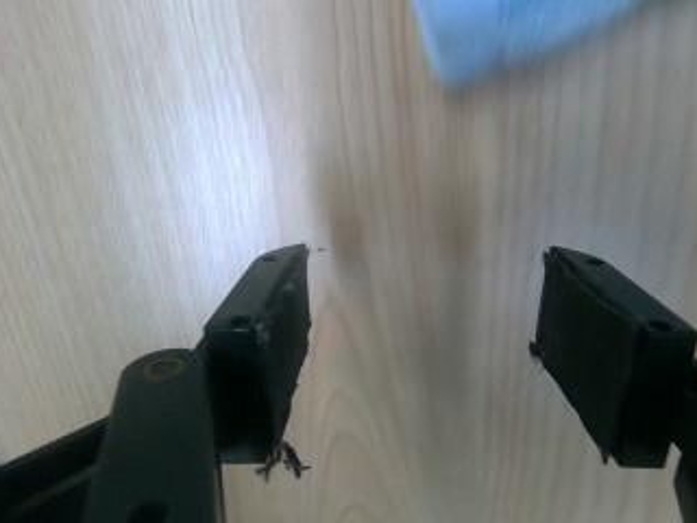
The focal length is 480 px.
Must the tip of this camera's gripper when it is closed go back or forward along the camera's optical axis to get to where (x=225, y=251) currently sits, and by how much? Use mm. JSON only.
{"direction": "forward", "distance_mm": 23}

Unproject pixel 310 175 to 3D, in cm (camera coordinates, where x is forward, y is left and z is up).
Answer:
(12.6, 1.0, 2.3)

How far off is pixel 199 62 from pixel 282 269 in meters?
0.063

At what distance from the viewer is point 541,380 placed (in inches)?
5.61

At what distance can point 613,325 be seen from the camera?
72 millimetres

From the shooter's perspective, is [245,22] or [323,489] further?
[323,489]

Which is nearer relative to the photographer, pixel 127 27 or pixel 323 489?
pixel 127 27

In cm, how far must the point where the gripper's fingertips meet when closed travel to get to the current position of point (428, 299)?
2.5

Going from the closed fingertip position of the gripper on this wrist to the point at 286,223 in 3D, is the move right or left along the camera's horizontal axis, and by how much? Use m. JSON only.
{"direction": "left", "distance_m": 0.033}

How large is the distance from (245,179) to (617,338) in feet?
0.313

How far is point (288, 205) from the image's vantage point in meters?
0.129

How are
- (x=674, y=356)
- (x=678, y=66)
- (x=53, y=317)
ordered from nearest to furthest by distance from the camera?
(x=674, y=356), (x=678, y=66), (x=53, y=317)

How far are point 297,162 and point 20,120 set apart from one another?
7.1 centimetres

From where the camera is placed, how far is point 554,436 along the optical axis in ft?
0.489

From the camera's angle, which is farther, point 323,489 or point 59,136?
point 323,489

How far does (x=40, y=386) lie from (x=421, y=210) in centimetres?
12.9

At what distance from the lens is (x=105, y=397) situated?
15.3cm

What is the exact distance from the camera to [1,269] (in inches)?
5.50

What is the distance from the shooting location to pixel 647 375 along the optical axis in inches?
2.63

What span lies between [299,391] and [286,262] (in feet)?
0.225

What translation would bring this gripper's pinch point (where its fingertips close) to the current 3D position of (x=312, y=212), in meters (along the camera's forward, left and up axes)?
(0.018, 0.025, 0.020)

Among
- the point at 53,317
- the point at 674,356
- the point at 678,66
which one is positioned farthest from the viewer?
the point at 53,317

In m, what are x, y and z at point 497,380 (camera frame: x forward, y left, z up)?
(0.143, -0.046, -0.037)

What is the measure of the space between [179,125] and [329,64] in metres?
0.041

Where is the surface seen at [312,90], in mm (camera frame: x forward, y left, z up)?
(119, 9, 43)

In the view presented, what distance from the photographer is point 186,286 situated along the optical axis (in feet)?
0.454

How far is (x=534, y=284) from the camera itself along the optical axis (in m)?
0.132
